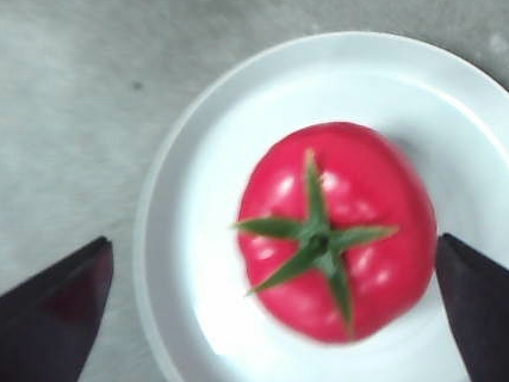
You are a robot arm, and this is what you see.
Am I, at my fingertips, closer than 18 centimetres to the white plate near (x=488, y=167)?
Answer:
yes
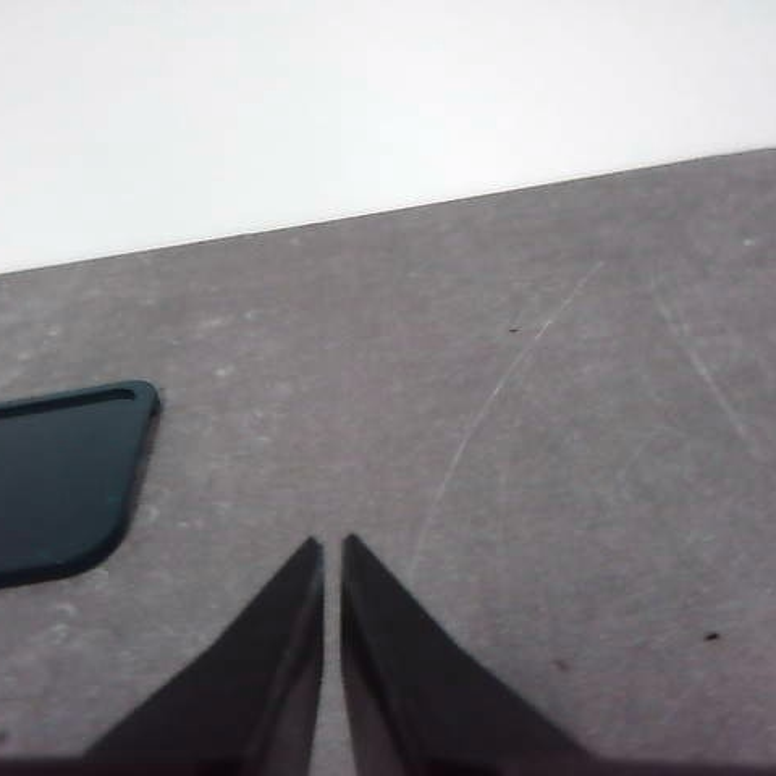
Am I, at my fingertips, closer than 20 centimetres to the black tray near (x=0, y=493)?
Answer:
no
